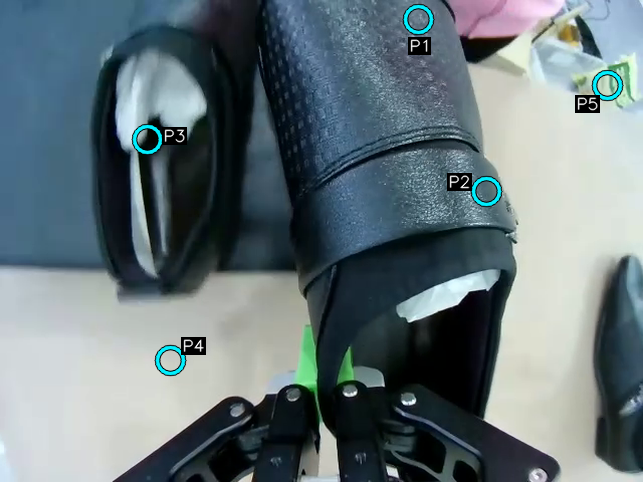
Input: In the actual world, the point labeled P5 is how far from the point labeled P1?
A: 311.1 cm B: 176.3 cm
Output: B
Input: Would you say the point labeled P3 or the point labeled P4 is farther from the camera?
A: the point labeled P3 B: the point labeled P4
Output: B
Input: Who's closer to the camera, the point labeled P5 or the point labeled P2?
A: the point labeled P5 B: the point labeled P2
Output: B
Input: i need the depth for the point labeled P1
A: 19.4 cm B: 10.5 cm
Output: B
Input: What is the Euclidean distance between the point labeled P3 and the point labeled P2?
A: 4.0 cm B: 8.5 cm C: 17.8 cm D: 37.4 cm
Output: C
